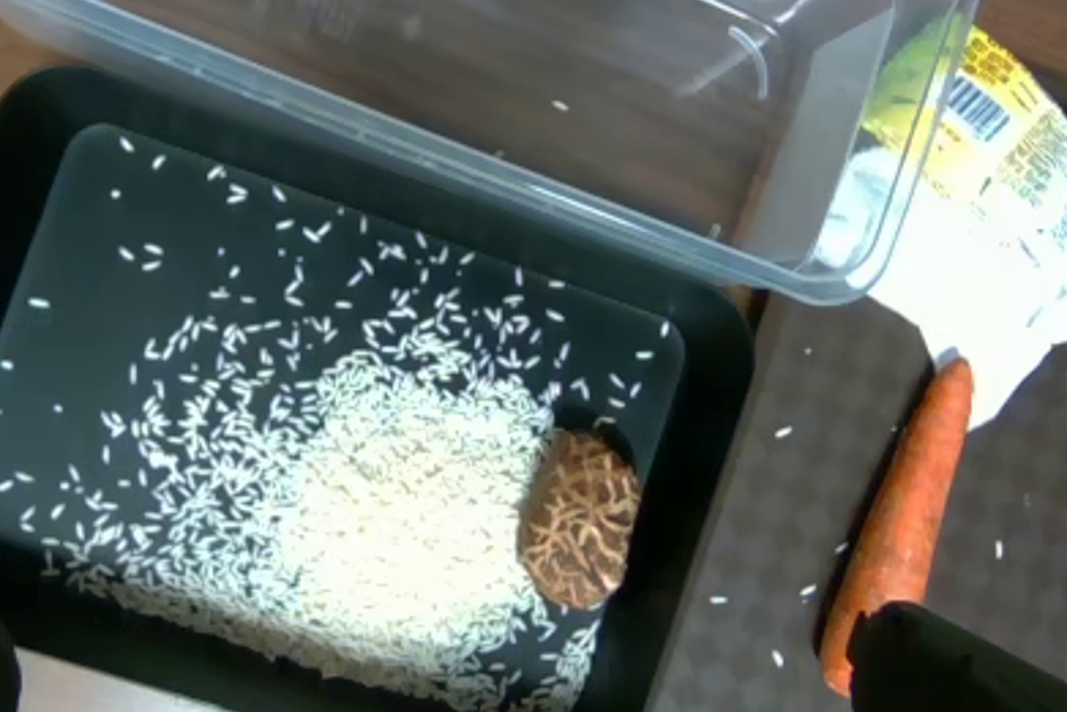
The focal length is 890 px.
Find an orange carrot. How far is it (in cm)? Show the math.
Position in the image: (901, 530)
Endpoints: (842, 694), (968, 363)
Span in pixels = sqrt((968 - 842)^2 + (694 - 363)^2) = 354 px
True span ≈ 13.8 cm
Depth = focal length * true span / span in pixels = 890 * 13.8 / 354 = 34.7 cm
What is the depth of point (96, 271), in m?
0.325
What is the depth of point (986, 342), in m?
0.347
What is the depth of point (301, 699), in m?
0.321
